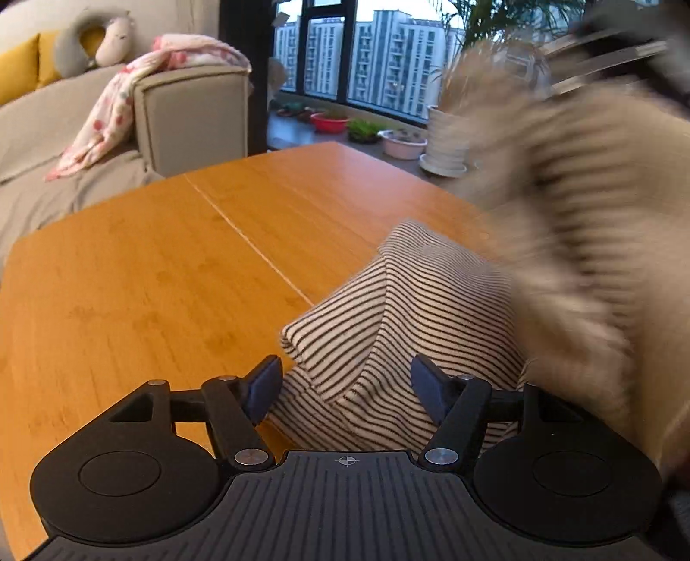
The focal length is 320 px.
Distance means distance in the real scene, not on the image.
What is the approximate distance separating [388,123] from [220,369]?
2505mm

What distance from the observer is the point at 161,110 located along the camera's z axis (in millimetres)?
486

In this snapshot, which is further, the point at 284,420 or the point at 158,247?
the point at 158,247

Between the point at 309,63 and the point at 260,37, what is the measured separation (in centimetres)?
215.0

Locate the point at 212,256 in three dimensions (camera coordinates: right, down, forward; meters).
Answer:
(-0.108, -0.024, 0.246)

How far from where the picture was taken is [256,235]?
273 mm

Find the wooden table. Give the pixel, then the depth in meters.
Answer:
(151, 281), 0.217 meters

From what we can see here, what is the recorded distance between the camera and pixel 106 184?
51.1 centimetres

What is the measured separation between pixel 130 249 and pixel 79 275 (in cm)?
5.6

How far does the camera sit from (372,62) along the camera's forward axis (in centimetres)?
221.5

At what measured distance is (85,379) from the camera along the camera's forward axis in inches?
5.68

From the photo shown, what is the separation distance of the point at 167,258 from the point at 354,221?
17.5 cm

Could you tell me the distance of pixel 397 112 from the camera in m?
2.309

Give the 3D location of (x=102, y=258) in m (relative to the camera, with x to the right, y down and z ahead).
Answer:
(-0.219, -0.025, 0.230)

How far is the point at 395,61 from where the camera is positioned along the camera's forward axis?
2.081 metres

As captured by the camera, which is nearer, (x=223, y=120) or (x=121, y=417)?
(x=121, y=417)

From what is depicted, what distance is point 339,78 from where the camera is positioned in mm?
2493

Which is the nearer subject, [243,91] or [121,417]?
[121,417]
